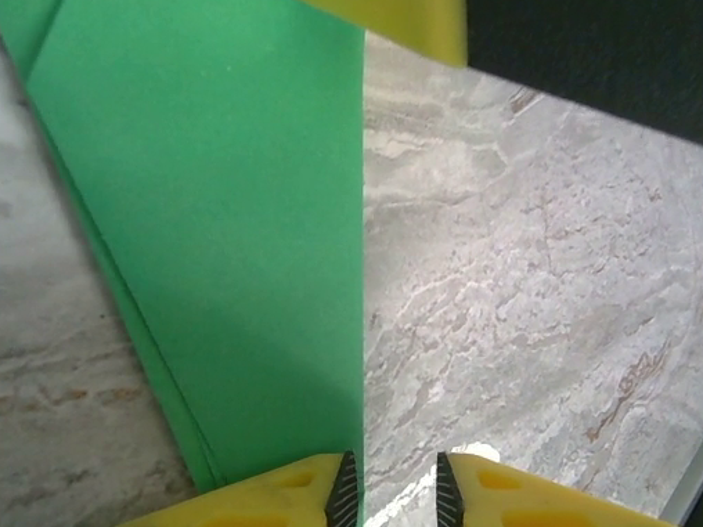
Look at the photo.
the spot at [100, 403] to the spot at [343, 140] dist (inches): 2.1
depth at the spot at [631, 271] (inches): 7.3
straight-line distance the spot at [150, 246] to the spot at [312, 382] (inches): 1.4
camera-to-spot at [343, 140] distance (inches): 3.7
